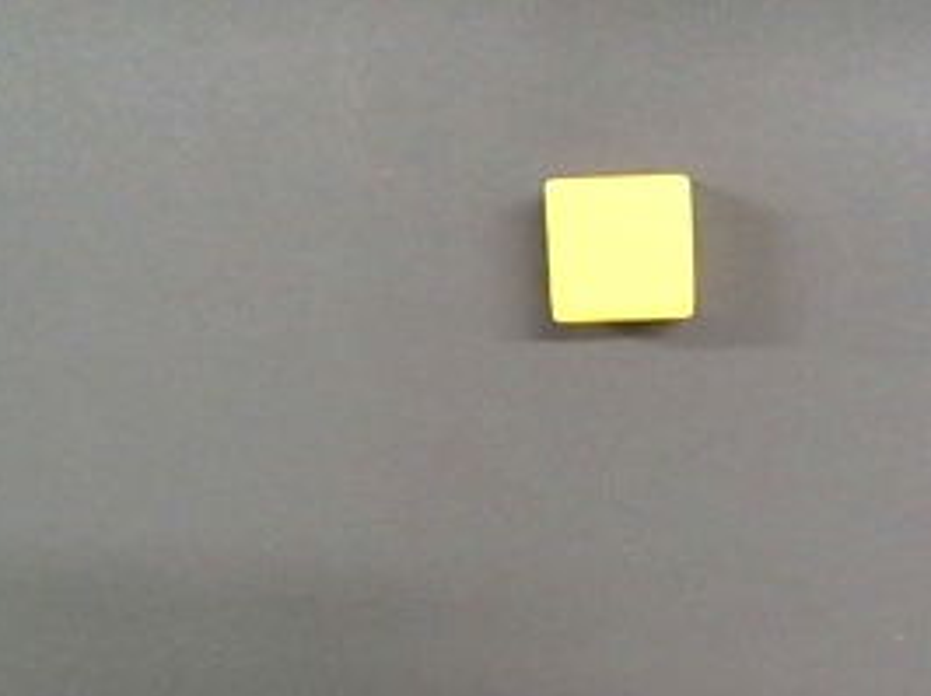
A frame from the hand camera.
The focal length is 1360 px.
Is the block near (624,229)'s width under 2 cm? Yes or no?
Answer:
No
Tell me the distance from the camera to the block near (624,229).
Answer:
Around 47.4 cm
